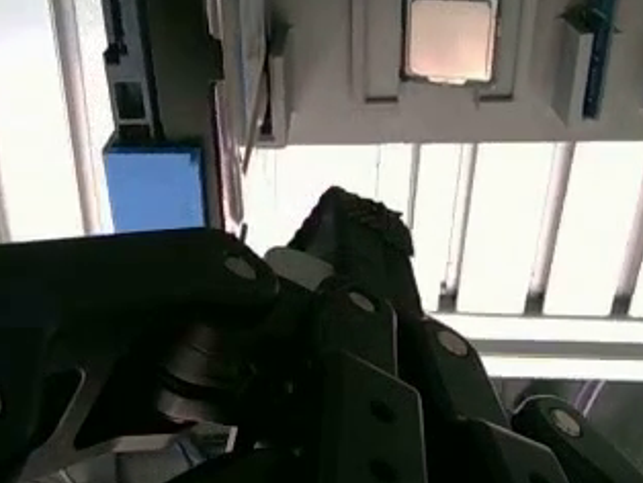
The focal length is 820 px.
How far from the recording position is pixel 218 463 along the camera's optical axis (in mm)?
84

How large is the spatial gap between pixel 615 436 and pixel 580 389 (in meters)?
0.135

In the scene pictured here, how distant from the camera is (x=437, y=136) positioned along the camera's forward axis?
0.328 metres

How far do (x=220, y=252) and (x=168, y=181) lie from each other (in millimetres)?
63

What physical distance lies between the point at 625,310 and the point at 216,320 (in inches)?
12.47

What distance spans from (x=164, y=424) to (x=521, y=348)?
308 millimetres

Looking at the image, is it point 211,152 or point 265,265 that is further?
point 211,152

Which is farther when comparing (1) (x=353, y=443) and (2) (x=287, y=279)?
(2) (x=287, y=279)

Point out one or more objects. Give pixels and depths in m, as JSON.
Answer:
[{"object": "holder", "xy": [377, 29], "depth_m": 0.300}]

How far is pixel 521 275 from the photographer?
0.369m

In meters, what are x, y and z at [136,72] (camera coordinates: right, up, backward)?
(-0.037, 0.034, -0.165)

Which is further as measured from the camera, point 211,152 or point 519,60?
point 519,60

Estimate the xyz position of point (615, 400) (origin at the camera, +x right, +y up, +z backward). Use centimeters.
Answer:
(52.6, -28.5, -145.0)

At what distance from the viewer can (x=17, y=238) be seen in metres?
0.364

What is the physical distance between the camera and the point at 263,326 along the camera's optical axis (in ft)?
0.369

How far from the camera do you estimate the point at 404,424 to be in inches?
3.65

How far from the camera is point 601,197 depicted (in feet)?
1.151

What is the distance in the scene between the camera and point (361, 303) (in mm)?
121
